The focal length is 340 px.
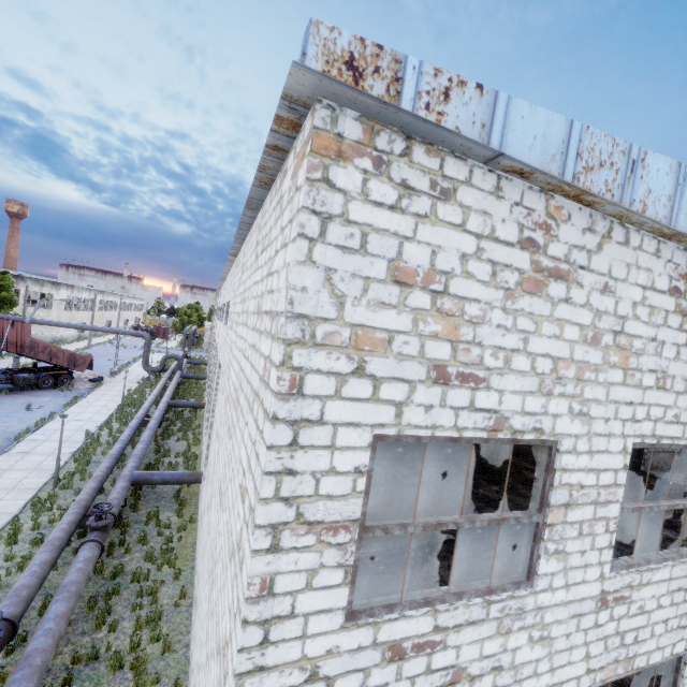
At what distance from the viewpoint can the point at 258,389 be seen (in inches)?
163

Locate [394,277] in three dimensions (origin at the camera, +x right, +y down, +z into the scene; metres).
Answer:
(0.53, -0.69, 3.57)

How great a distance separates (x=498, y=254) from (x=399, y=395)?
204 cm

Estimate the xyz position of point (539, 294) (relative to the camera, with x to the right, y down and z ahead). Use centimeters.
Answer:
(247, -61, 432)

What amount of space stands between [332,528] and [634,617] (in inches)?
239

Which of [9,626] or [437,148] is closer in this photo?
[437,148]

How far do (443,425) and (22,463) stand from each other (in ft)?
73.4

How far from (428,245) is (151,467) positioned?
64.7 ft

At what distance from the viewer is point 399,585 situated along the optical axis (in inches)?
236

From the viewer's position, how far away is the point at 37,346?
93.7 feet

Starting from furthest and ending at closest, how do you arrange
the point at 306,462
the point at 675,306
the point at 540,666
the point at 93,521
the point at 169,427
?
the point at 169,427 → the point at 93,521 → the point at 675,306 → the point at 540,666 → the point at 306,462

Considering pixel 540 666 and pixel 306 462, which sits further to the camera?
pixel 540 666

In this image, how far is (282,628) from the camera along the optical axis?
346cm

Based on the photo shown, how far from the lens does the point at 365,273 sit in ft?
11.3

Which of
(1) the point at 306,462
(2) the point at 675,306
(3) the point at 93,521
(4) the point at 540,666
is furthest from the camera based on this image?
(3) the point at 93,521

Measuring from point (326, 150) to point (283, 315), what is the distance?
158 centimetres

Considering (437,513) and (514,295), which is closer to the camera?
(514,295)

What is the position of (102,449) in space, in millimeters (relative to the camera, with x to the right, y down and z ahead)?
(-14141, 6204, 20156)

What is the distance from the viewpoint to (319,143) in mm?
3170

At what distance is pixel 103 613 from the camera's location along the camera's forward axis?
9.58 m

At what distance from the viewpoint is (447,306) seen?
384cm

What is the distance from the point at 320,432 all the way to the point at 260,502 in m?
0.86

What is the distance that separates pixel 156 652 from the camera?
29.2 ft
